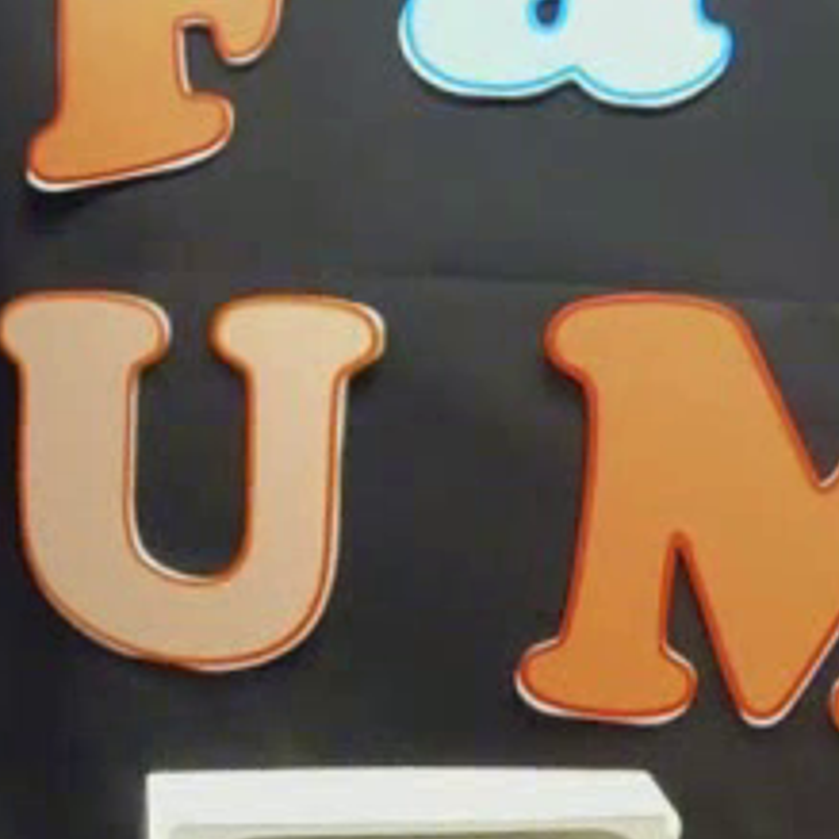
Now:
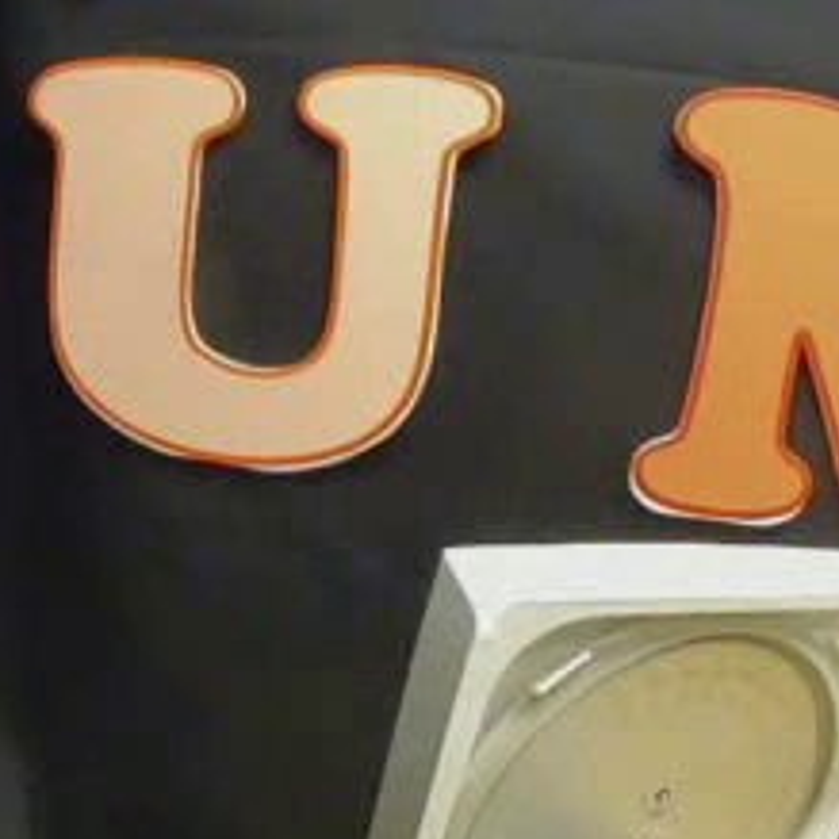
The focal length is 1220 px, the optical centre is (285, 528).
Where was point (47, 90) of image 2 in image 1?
[11, 320]
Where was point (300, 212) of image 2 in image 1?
[219, 435]
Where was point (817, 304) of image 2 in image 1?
[692, 506]
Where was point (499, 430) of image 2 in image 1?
[406, 631]
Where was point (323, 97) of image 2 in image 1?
[232, 327]
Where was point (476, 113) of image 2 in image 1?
[361, 338]
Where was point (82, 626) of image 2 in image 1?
[64, 795]
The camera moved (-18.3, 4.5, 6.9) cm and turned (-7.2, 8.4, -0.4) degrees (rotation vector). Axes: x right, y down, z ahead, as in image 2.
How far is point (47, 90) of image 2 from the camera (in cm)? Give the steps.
Match in image 1: (11, 320)
Lens distortion: too large to triangulate
Depth ≈ 81.5 cm
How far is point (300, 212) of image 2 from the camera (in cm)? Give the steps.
Match in image 1: (219, 435)
Lens distortion: too large to triangulate
Depth ≈ 78.5 cm
